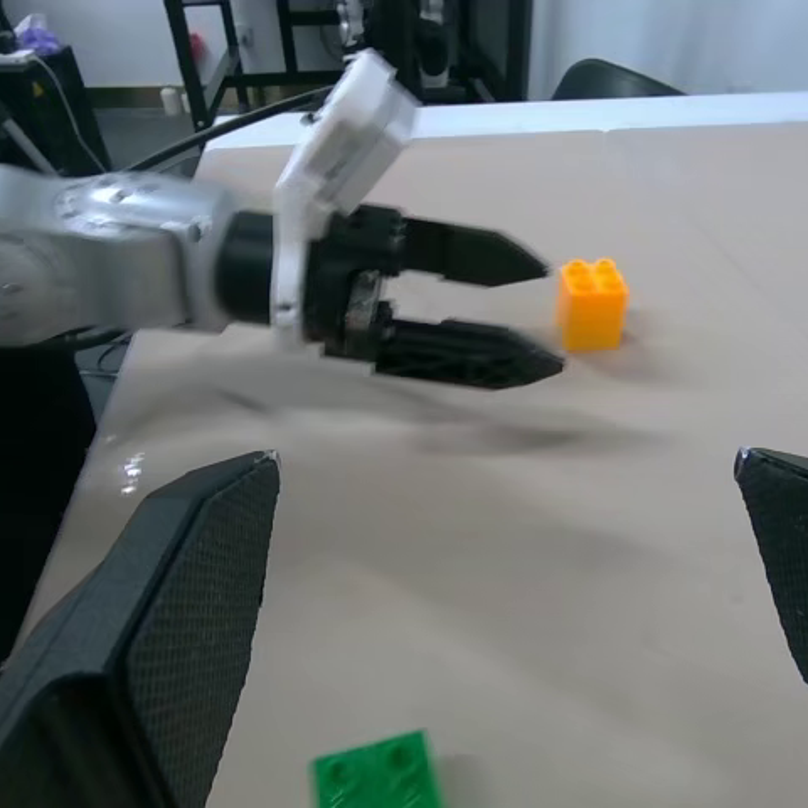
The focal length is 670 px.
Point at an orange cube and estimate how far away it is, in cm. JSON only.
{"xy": [595, 303], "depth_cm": 34.4}
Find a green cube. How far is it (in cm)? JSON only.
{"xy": [376, 778], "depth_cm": 16.6}
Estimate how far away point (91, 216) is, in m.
0.241
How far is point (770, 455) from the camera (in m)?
0.094
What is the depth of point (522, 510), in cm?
27.0
